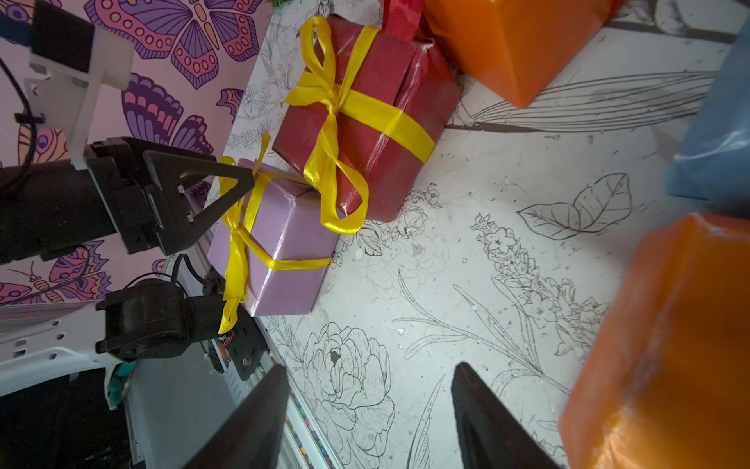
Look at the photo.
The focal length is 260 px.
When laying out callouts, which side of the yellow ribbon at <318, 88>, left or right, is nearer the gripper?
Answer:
right
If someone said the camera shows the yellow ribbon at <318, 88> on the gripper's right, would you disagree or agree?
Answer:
disagree
